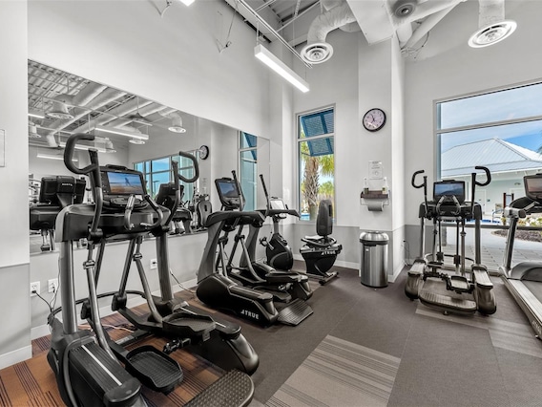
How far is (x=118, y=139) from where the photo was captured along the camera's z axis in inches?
133

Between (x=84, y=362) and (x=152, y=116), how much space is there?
3146 mm

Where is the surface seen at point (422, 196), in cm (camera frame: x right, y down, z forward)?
(309, -15, 481)

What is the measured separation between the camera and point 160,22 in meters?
3.71

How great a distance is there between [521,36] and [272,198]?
202 inches

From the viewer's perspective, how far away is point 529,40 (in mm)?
3864

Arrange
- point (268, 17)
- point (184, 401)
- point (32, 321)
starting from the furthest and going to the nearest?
point (268, 17) → point (32, 321) → point (184, 401)

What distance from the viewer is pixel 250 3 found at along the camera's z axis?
4.97m

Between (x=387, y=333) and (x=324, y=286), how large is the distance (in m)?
1.53

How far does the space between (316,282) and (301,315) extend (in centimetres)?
130

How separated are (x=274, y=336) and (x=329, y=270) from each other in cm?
260

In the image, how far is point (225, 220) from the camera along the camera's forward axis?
3.06 metres

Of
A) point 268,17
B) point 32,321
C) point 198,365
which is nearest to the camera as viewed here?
point 198,365

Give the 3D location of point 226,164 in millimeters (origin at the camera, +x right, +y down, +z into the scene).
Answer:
(-849, -756, 4830)

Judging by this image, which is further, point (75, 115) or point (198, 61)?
point (198, 61)

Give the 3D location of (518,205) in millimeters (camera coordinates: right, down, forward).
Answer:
(3620, 34, 3365)

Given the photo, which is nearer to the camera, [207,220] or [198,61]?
[207,220]

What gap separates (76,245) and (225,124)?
120 inches

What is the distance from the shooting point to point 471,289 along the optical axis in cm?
315

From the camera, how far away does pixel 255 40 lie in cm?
559

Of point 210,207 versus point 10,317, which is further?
point 210,207

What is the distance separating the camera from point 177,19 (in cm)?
395

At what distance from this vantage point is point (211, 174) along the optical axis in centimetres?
449
